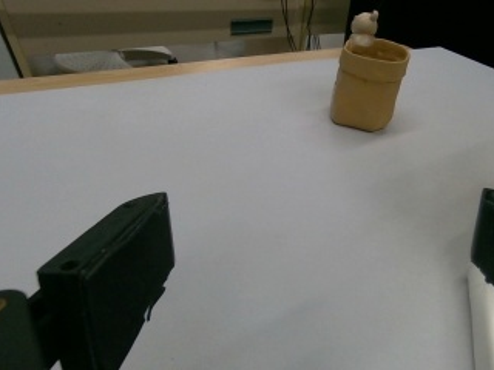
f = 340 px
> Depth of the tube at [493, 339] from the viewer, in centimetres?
16.9 centimetres
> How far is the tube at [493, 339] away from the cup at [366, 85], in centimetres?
23.2 centimetres
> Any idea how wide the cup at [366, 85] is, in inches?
2.4 inches
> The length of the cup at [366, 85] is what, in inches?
3.9 inches
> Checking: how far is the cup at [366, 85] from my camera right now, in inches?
12.6 inches
